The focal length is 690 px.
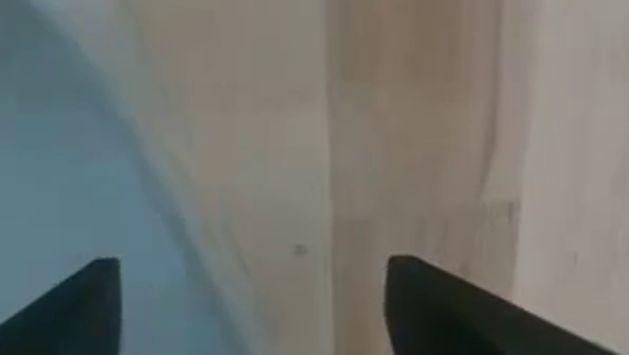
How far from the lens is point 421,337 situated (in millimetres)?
97

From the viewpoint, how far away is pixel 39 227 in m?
0.149

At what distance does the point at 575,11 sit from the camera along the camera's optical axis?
15.2 centimetres

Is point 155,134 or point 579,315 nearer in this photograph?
point 155,134

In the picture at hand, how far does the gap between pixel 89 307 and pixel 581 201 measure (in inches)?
4.98

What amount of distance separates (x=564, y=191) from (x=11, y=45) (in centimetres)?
12.8

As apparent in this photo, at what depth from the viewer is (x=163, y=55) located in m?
0.138

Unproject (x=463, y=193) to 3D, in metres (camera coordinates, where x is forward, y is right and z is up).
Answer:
(0.166, 0.033, -0.004)

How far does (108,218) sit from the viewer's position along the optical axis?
0.497 ft

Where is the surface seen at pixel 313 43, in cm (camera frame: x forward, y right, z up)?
(14.4, -0.1, 2.8)

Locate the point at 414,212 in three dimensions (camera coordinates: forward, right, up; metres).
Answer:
(0.165, 0.022, -0.008)

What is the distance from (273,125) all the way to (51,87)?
4.8 cm

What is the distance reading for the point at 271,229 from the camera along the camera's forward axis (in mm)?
160

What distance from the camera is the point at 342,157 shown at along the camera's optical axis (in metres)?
0.156

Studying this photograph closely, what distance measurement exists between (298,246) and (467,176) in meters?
0.041

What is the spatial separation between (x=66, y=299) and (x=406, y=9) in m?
0.093

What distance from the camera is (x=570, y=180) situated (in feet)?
0.556

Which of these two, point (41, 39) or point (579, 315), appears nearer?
point (41, 39)

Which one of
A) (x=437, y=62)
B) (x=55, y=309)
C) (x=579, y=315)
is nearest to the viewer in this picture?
(x=55, y=309)

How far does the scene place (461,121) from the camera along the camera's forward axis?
158mm

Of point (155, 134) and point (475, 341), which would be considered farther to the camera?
point (155, 134)

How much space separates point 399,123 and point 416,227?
0.027 meters

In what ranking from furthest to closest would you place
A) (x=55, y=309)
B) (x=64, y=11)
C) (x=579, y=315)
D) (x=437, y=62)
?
(x=579, y=315), (x=437, y=62), (x=64, y=11), (x=55, y=309)
